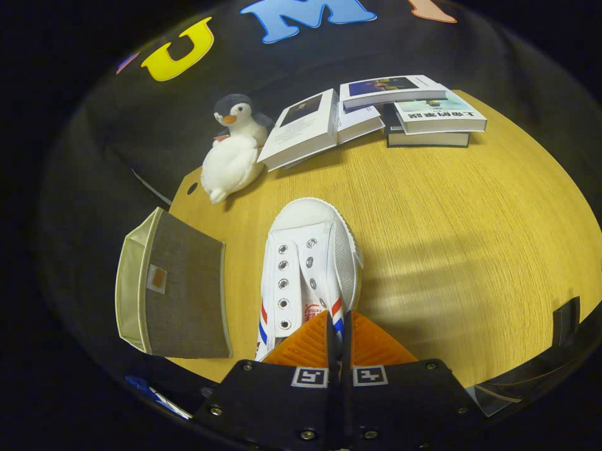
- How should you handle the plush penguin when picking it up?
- Grip it gently around its soft body, squeezing just enough to lift it without it slipping.
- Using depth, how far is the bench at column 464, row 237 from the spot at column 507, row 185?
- 14.8 cm
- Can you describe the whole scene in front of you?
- I'm looking down at a light wooden tabletop with a white lace-up style shoe right by my orange-tipped gripper. Behind it are a plush penguin and some piled books, and a grey fabric bin stands on the left. Large colourful letters are on the dark surface beyond the table.
